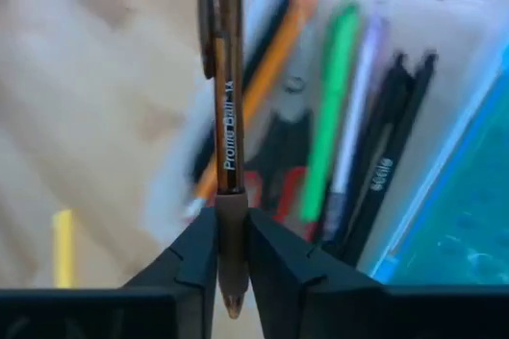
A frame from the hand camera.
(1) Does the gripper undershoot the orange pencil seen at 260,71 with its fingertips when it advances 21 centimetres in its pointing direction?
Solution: no
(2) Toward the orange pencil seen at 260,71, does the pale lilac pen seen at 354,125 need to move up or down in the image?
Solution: up
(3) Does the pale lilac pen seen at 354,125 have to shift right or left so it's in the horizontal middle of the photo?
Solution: left
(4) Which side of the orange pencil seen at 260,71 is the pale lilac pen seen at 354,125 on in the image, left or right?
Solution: right
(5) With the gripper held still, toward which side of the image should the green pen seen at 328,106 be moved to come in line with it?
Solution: left
